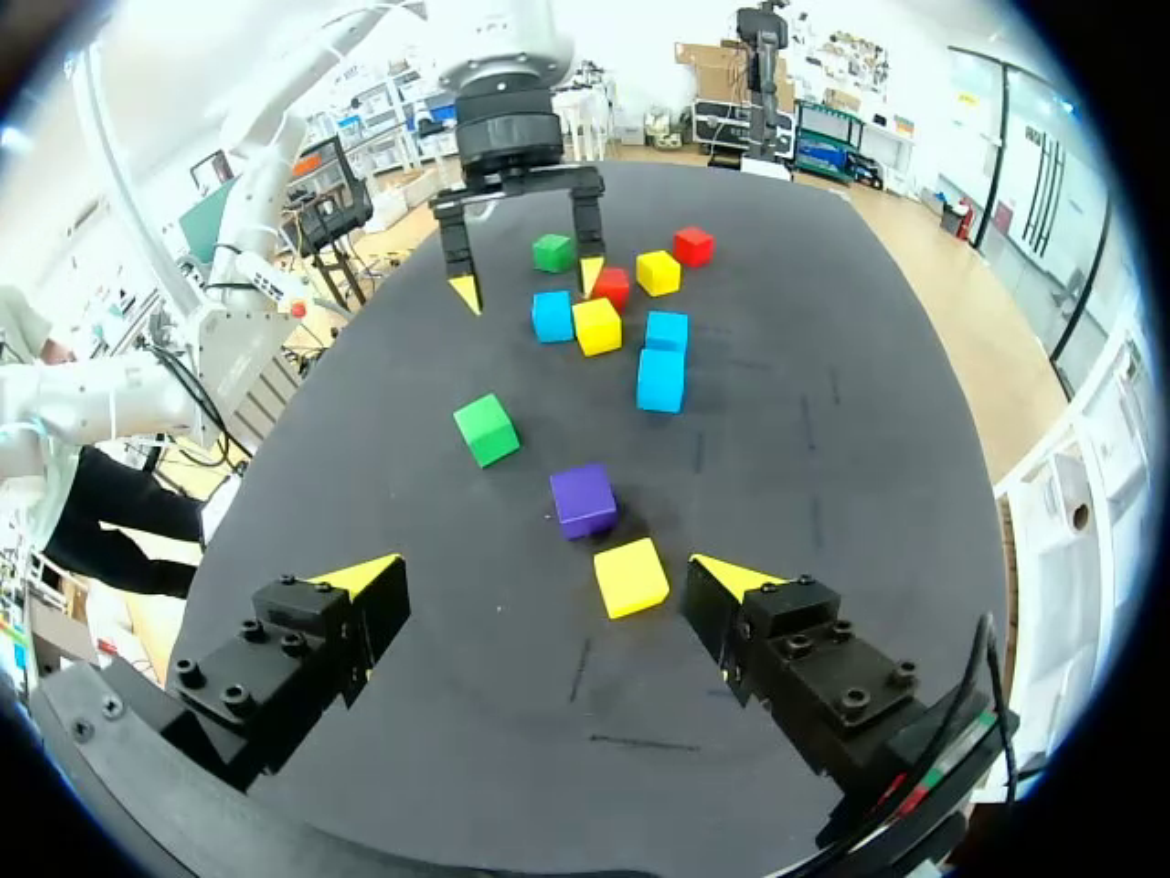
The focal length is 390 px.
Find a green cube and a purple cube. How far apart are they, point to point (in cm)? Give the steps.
Green cube: at (489, 430), depth: about 23.4 cm
Purple cube: at (582, 500), depth: about 19.9 cm
Offset across the image: about 6.6 cm
Depth offset = 23.4 - 19.9 = 3.5 cm
Distance = sqrt(offset across the image^2 + depth offset^2) = sqrt(6.6^2 + 3.5^2) = 7.5 cm
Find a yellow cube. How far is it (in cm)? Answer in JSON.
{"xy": [631, 577], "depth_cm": 17.1}
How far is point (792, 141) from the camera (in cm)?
239.0
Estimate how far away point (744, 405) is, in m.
0.256
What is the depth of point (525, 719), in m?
0.158
